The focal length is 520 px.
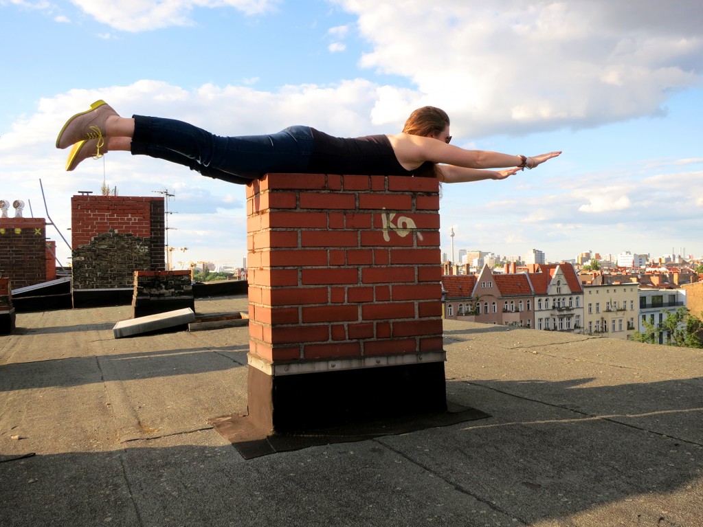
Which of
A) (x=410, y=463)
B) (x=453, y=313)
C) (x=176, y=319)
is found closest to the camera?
(x=410, y=463)

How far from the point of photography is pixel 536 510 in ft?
5.31

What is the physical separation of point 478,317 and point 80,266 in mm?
57478

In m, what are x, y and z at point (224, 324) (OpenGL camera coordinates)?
(-1.79, -0.86, -7.36)

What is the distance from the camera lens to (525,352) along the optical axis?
15.1 feet

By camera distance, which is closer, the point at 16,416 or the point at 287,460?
the point at 287,460

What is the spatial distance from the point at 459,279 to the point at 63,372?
208ft

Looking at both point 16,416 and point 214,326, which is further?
point 214,326

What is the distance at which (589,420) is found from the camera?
2.47 meters

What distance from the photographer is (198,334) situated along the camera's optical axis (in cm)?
674

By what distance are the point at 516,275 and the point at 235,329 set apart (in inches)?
2695

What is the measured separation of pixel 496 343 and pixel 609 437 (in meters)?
3.06

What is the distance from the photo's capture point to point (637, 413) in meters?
2.56

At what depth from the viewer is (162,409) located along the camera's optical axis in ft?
9.98

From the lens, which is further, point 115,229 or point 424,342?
point 115,229

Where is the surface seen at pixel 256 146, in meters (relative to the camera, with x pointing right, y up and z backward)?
(-0.45, 0.56, -2.49)

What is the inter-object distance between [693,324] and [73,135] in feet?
189

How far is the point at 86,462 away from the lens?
2.20m

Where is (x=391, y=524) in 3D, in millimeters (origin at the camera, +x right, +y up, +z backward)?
(120, -784, -1571)

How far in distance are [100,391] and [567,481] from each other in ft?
10.0

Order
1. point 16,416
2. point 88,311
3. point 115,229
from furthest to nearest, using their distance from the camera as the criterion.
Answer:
point 115,229
point 88,311
point 16,416

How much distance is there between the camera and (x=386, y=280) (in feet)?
8.59

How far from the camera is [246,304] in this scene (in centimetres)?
1140
